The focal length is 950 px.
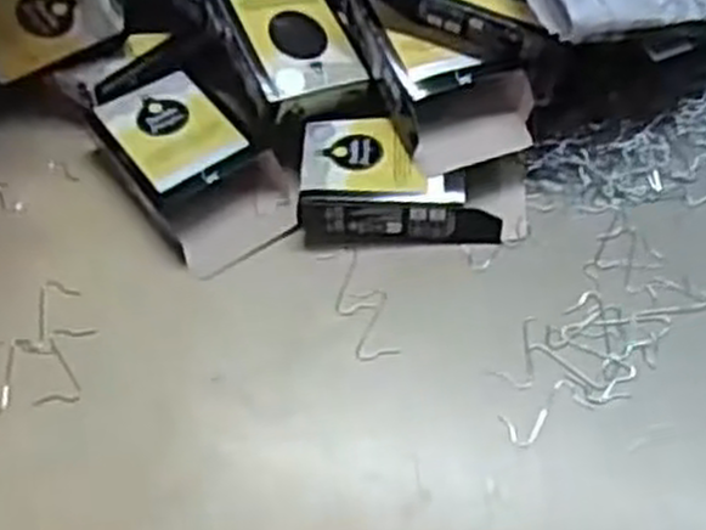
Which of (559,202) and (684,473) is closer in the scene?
(684,473)

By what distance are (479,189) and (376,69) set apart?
7.0cm

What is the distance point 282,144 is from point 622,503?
0.217 m

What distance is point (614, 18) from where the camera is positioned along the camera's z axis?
15.79 inches

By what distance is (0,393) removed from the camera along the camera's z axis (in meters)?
0.398

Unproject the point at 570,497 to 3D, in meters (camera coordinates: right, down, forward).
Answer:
(0.082, 0.088, 0.344)

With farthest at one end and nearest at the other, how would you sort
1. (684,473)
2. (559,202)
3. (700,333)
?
(559,202) > (700,333) > (684,473)

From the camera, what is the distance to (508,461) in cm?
35.6

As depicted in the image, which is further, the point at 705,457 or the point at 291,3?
the point at 291,3

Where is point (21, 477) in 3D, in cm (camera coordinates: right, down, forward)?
(-12.4, 8.2, 37.5)

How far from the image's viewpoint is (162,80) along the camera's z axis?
46.7 cm

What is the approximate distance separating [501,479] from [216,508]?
107mm

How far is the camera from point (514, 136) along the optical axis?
1.412 ft

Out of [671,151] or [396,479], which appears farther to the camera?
[671,151]

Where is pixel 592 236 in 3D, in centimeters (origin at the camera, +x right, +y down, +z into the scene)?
(10.7, -1.3, 41.5)

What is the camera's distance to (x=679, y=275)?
0.398m

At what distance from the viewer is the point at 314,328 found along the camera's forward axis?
1.314ft

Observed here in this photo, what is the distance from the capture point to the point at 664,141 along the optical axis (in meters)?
0.442

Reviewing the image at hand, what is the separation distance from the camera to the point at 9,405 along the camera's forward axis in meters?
0.394

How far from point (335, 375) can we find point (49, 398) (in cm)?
11.3

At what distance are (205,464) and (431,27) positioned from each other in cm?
21.3

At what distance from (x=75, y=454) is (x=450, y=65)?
0.738ft

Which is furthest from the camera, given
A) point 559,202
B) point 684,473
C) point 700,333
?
point 559,202
